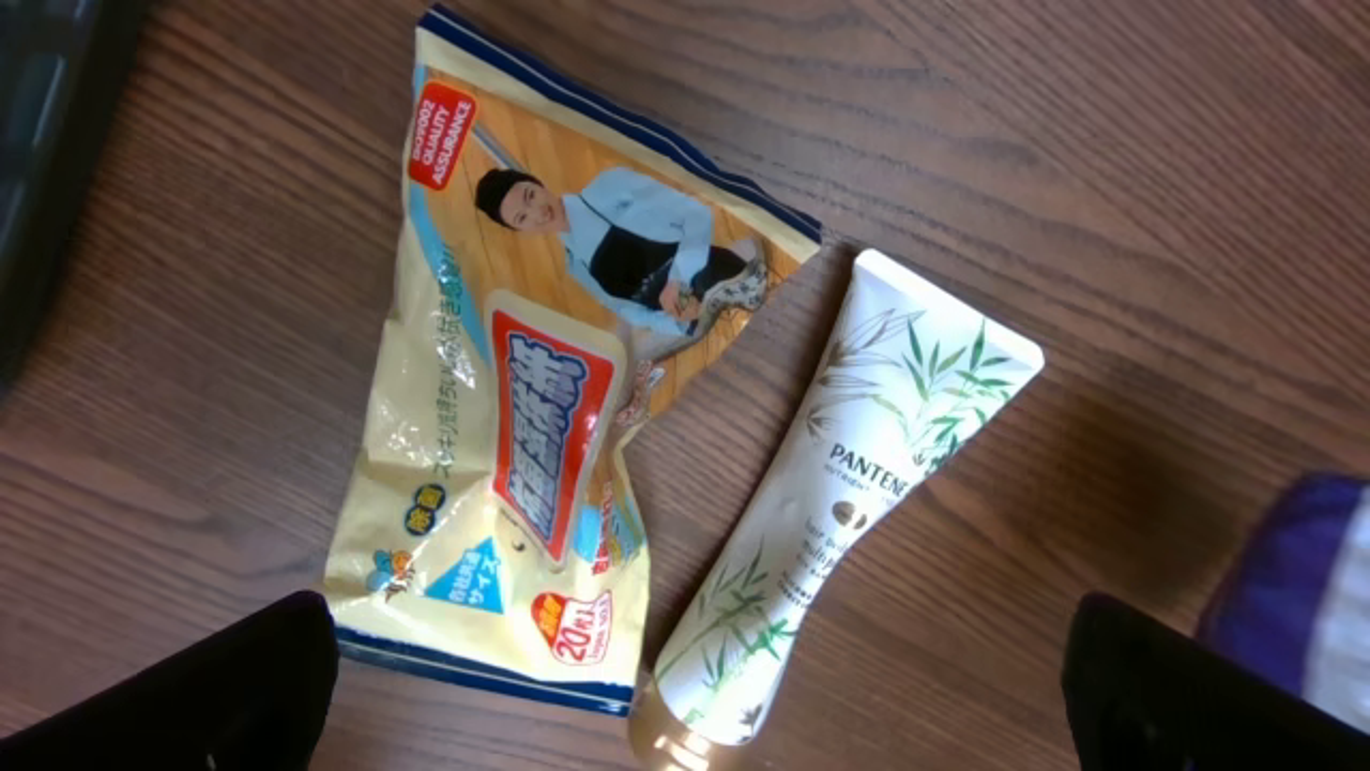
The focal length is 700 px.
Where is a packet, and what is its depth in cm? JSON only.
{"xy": [596, 255], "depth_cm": 20.1}
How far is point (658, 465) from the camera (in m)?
0.280
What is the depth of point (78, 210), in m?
0.229
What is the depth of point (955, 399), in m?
0.240
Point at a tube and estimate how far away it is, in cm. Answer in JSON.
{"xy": [925, 365], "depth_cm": 24.1}
